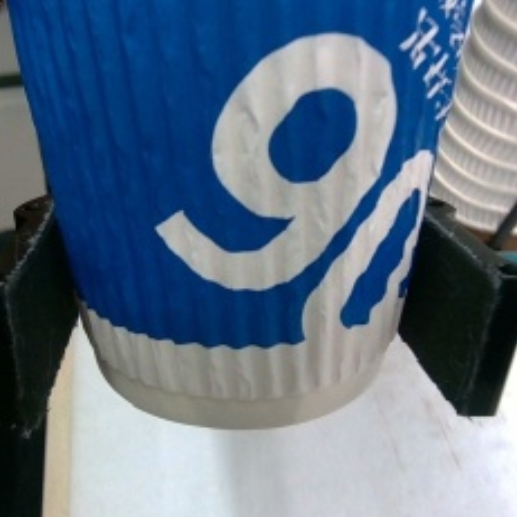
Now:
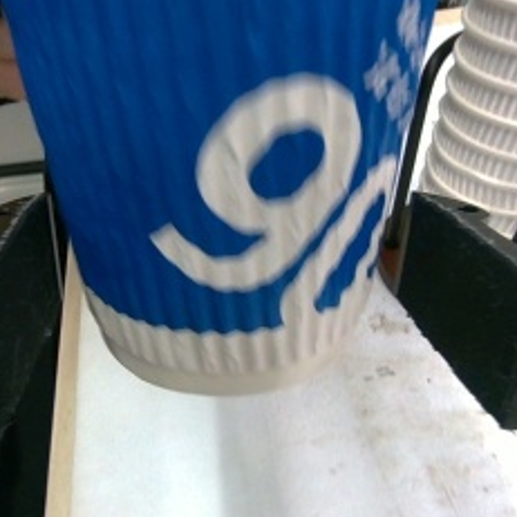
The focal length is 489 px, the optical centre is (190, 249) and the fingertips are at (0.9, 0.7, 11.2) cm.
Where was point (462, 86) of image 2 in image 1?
[486, 33]
